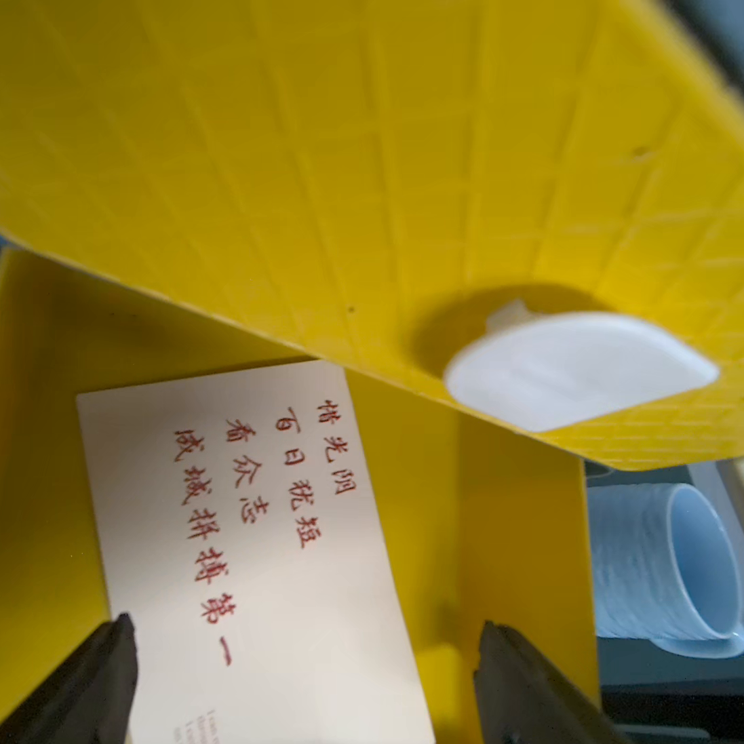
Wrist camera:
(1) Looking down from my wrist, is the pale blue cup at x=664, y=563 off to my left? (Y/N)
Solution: N
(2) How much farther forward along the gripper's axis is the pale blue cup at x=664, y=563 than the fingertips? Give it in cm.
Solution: 14.2 centimeters
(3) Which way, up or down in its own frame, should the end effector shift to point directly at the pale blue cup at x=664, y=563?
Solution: down
